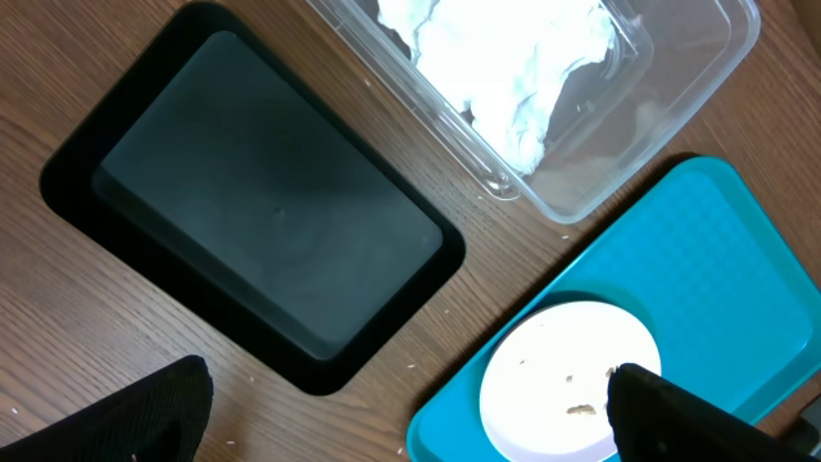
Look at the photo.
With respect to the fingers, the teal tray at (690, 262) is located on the right.
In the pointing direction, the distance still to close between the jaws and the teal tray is 291 millimeters.
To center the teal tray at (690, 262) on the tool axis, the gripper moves 280 millimeters right and 137 millimeters down.
